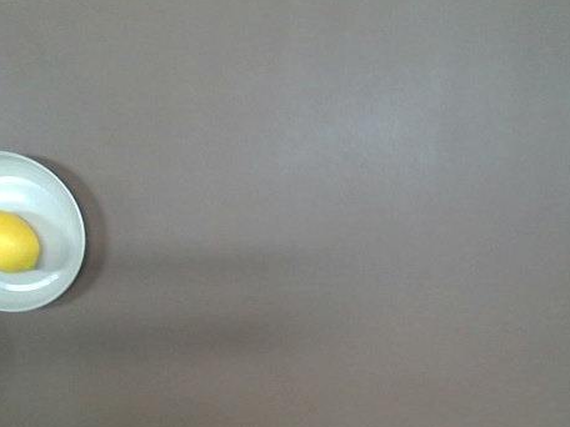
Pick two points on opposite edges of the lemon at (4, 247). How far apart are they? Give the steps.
True span ≈ 7.1 cm
Edge pixels: (4, 211), (4, 271)
Span in the image = 271 - 211 = 60 px
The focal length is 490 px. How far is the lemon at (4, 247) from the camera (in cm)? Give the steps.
Depth = focal length * true span / span in the image = 490 * 7.1 / 60 = 58.0 cm
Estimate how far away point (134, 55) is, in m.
0.584
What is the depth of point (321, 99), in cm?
59.6
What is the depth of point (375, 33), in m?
0.582
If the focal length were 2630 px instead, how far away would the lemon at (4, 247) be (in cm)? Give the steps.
Depth = focal length * true span / span in the image = 2630 * 7.1 / 60 = 311.2 cm
